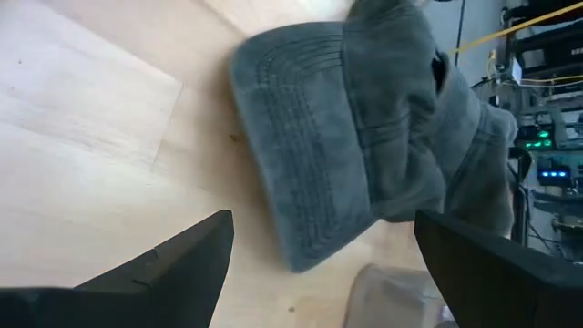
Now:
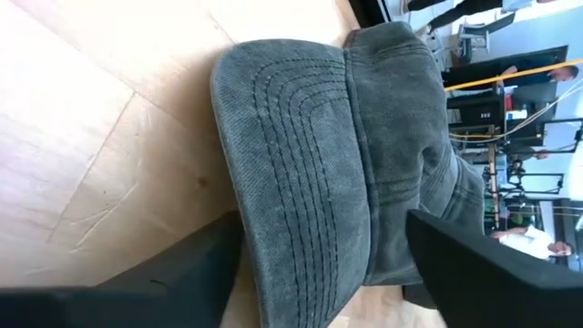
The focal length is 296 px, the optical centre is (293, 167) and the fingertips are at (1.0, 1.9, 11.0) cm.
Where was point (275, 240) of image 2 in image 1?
[274, 165]
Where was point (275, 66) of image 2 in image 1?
[276, 51]
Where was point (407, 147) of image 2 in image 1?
[389, 97]
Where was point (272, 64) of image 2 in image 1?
[273, 49]
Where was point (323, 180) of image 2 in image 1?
[313, 128]
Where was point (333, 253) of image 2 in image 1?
[325, 178]
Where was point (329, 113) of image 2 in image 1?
[320, 79]
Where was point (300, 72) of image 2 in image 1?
[297, 51]
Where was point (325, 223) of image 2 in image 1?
[315, 157]
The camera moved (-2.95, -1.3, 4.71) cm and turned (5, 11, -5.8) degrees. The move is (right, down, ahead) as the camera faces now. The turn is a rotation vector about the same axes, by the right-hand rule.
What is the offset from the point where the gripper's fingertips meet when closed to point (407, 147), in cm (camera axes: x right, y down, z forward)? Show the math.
Match in image 1: (389, 97)
Lens distortion: small
Without the rotation = (389, 97) rotated by (-5, -11, 5.8) degrees = (333, 133)
Parallax in x = 333 - 407 = -74 px
Pixels from centre = 333 - 293 = 40 px
Depth = (focal length × move right - pixels from centre × move ahead) / parallax = (296 × (-2.95) - 40 × 4.71) / (-74) = (-873.2 - 188.4) / (-74) = -1061.6 / (-74) = 14.3 cm
Right of the camera = (x - centre x) × depth / focal length = (407 - 293) × 14.3 / 296 = 5.5 cm
Down from the camera = (y - centre y) × depth / focal length = (147 - 167) × 14.3 / 296 = -1.0 cm
From the fingertips = (right, down, depth) - fingertips = (5.5, -1.0, 14.3) - (1.0, 1.9, 11.0) = (4.5, -2.9, 3.3) cm
Between the fingers? no
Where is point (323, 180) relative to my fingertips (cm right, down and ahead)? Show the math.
Match in image 1: (313, 128)
Lens distortion: small
Without the rotation = (313, 128) rotated by (-5, -11, 5.8) degrees = (259, 153)
Parallax in x = 259 - 323 = -64 px
Pixels from centre = 259 - 293 = -34 px
Depth = (focal length × move right - pixels from centre × move ahead) / parallax = (296 × (-2.95) - (-34) × 4.71) / (-64) = (-873.2 - (-160.14)) / (-64) = -713.06 / (-64) = 11.1 cm
Right of the camera = (x - centre x) × depth / focal length = (323 - 293) × 11.1 / 296 = 1.1 cm
Down from the camera = (y - centre y) × depth / focal length = (180 - 167) × 11.1 / 296 = 0.5 cm
From the fingertips = (right, down, depth) - fingertips = (1.1, 0.5, 11.1) - (1.0, 1.9, 11.0) = (0.1, -1.4, 0.1) cm
Between the fingers? maybe
